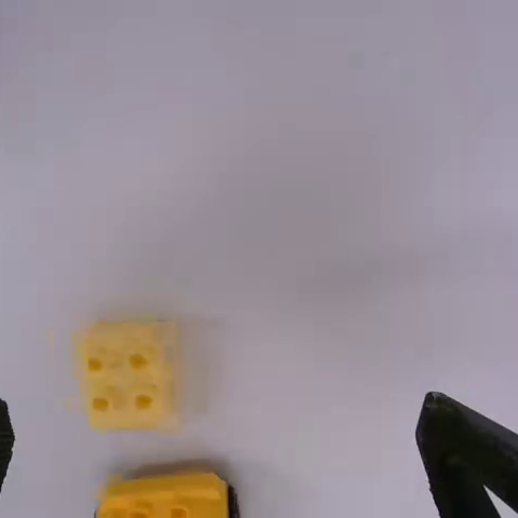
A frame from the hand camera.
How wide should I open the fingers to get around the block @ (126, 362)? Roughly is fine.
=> 4 cm
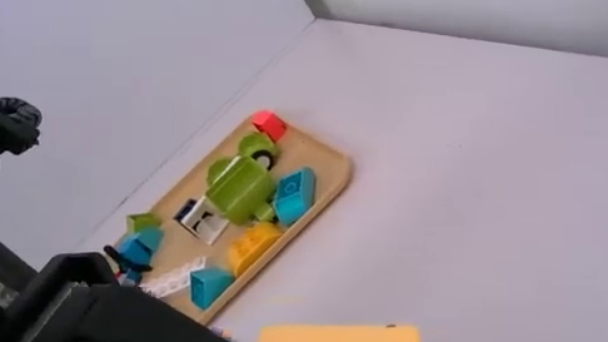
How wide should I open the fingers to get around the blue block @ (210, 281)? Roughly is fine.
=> 4 cm
